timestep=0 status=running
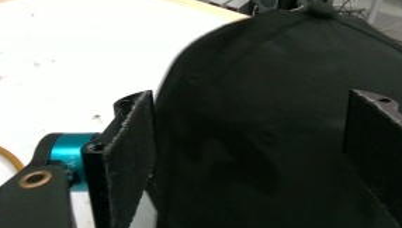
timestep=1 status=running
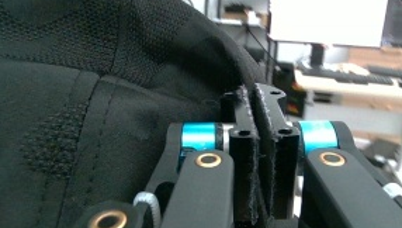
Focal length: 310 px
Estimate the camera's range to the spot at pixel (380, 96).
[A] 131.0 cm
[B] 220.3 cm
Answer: A
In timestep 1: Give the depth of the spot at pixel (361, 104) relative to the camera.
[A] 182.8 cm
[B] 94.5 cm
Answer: A
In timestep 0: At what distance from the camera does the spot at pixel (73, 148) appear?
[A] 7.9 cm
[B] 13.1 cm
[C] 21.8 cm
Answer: A
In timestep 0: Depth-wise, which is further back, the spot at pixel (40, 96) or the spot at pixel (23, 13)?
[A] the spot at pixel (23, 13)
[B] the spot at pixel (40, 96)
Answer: A
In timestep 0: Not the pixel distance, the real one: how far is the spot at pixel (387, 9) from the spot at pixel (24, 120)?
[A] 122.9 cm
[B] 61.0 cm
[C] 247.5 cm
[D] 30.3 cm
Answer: C
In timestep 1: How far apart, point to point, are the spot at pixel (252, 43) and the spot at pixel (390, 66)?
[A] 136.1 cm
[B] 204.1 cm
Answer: A
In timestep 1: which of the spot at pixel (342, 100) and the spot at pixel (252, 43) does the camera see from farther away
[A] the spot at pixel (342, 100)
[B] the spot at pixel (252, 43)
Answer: B
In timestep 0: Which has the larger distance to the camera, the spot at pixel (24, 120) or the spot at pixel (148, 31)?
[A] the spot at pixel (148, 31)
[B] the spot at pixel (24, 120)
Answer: A
